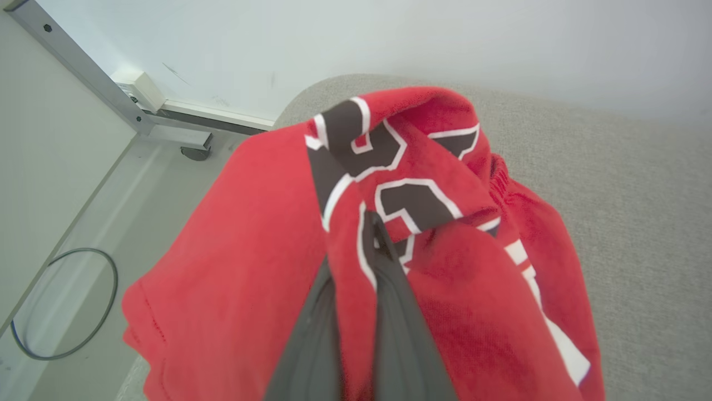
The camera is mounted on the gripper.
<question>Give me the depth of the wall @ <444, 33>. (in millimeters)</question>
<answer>Its depth is about 340 millimeters.</answer>
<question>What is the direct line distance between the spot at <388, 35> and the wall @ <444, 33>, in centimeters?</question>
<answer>They're about 7.5 centimeters apart.</answer>
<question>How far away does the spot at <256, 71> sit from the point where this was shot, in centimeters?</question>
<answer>Estimated at 47.3 centimeters.</answer>
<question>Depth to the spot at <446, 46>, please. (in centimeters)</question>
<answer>It's roughly 35.3 centimeters from the lens.</answer>
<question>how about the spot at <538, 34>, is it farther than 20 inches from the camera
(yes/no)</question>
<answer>No.</answer>
